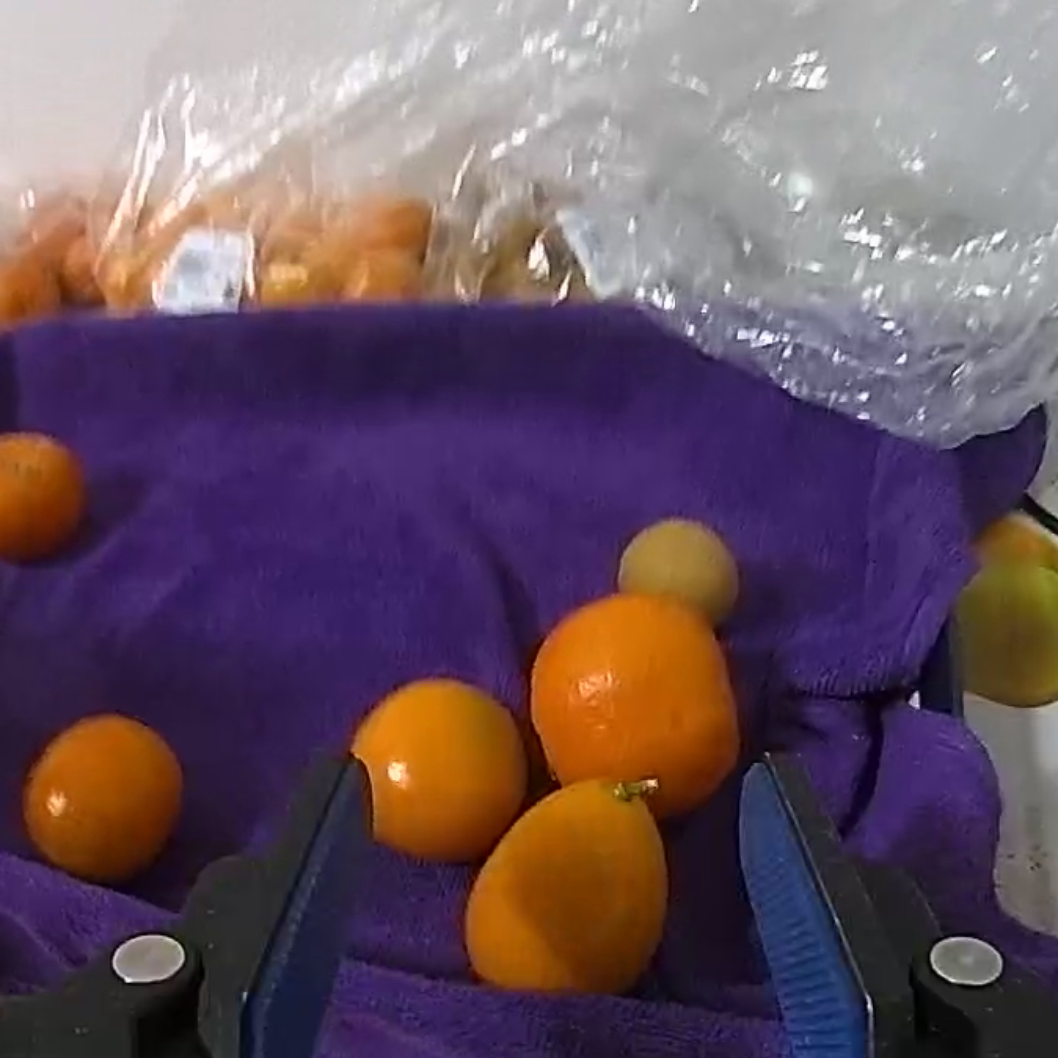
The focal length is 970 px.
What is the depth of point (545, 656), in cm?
17.9
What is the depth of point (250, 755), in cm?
20.8
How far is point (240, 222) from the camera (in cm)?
38.0
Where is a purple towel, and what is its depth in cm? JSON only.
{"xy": [331, 504], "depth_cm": 27.6}
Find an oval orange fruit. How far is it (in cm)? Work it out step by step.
Location: (628, 689)
Opposite edges: (598, 600), (670, 817)
Size in pixels = sqrt((670 - 598)^2 + (817 - 600)^2) = 229 px
Real size: about 4.2 cm
Distance = focal length * real size / size in pixels = 970 * 4.2 / 229 = 17.8 cm
